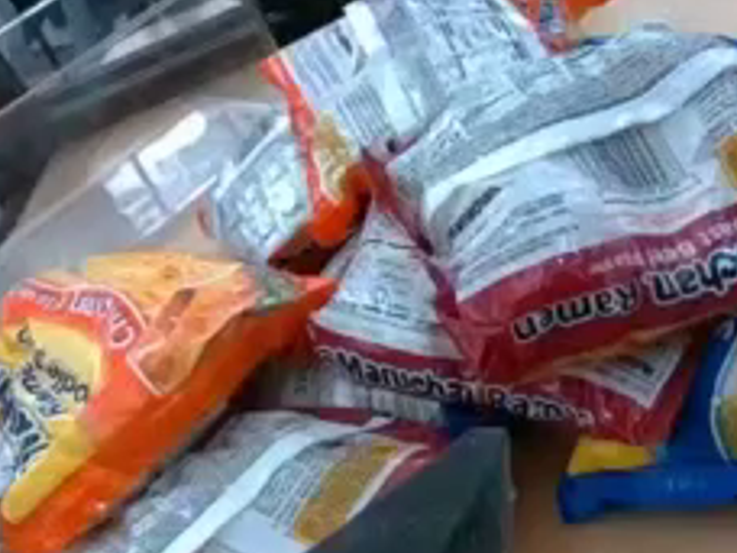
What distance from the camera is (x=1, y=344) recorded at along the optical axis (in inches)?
16.17

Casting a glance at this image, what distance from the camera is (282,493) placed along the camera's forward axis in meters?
0.298

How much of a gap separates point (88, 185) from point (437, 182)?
13.42 inches

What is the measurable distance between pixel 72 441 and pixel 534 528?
14.3cm

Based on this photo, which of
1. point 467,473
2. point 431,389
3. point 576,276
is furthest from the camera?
point 431,389

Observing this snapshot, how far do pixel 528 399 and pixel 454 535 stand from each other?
22.7 centimetres

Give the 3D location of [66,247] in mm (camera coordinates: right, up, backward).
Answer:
(-156, 15, -612)

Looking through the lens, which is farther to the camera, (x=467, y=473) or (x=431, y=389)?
(x=431, y=389)

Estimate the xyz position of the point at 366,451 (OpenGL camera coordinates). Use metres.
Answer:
(0.001, -0.051, -0.312)

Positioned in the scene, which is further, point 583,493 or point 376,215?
point 376,215

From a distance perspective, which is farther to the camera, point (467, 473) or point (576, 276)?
point (576, 276)

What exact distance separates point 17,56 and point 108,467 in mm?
356

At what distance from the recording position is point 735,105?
0.289 m

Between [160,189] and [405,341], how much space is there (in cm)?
31.6

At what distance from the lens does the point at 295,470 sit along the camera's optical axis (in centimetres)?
30.5

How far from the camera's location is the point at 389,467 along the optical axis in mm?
304

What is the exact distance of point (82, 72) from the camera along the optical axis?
58.5cm

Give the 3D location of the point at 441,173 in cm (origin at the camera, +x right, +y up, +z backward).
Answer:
(2.2, 3.0, -31.2)

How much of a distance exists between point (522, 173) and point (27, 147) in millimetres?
366

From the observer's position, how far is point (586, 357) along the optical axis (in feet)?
0.928

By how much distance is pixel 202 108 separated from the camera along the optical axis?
604 millimetres

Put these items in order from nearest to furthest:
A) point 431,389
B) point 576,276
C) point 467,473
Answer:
point 467,473 < point 576,276 < point 431,389

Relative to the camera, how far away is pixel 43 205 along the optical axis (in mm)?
604
